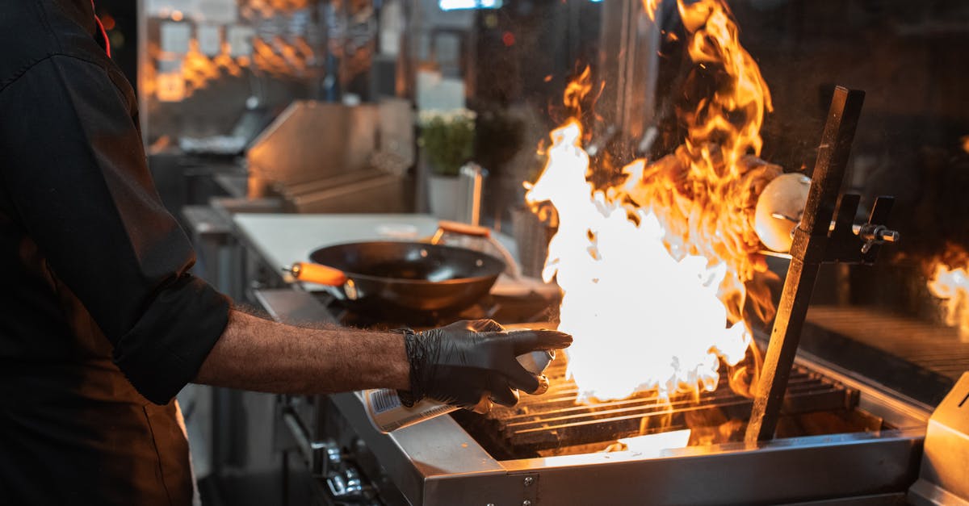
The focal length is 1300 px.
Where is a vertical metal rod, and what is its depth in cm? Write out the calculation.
Pixel: (805, 261)
Opposite edges: (756, 441), (849, 92)
Apparent size = sqrt((849 - 756)**2 + (441 - 92)**2) = 361 px
Actual size ~ 43.0 cm
Distance from the camera = focal length * actual size / apparent size = 1300 * 43.0 / 361 = 154.8 cm
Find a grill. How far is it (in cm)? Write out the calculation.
Pixel: (651, 416)
Opposite edges: (465, 428), (878, 419)
Apparent size = sqrt((878 - 465)**2 + (428 - 419)**2) = 413 px
Actual size ~ 53.4 cm
Distance from the camera = focal length * actual size / apparent size = 1300 * 53.4 / 413 = 168.1 cm
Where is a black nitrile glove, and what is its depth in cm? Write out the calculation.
Pixel: (475, 362)
Opposite edges: (411, 370), (570, 343)
Apparent size = sqrt((570 - 411)**2 + (370 - 343)**2) = 161 px
Actual size ~ 18.2 cm
Distance from the camera = focal length * actual size / apparent size = 1300 * 18.2 / 161 = 147.0 cm
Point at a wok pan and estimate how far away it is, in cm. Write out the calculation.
Pixel: (402, 276)
Opposite edges: (290, 269), (495, 278)
Apparent size = sqrt((495 - 290)**2 + (278 - 269)**2) = 205 px
Actual size ~ 32.6 cm
Distance from the camera = focal length * actual size / apparent size = 1300 * 32.6 / 205 = 206.7 cm
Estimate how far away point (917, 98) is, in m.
1.77
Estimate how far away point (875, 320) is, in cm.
185.1
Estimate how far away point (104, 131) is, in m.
1.38
